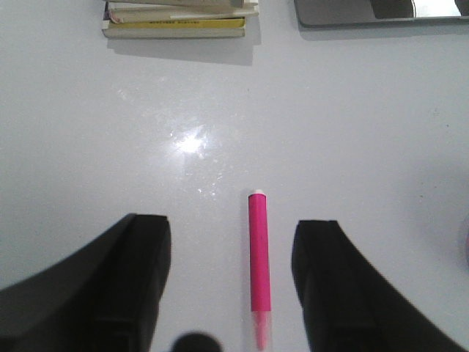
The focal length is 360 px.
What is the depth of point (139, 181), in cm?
32.6
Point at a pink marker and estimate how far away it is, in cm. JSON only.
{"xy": [258, 201], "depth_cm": 30.3}
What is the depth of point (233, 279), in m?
0.292
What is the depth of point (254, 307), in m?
0.273
